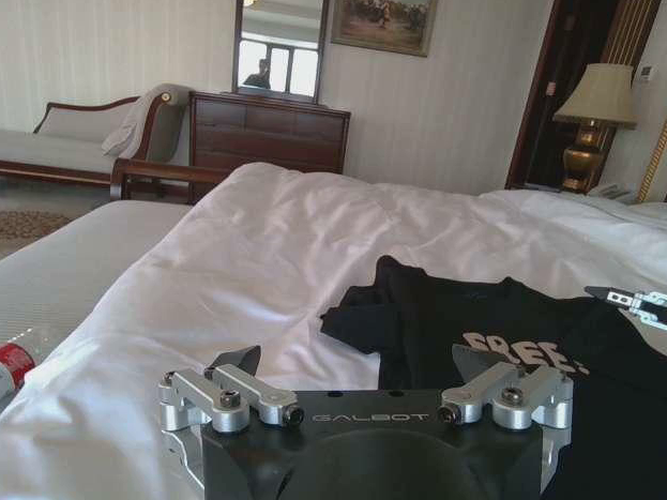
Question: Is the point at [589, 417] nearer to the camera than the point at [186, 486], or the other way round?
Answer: the point at [186, 486]

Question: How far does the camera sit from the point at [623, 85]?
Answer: 229 cm

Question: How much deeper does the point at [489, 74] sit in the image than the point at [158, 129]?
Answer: 66 cm

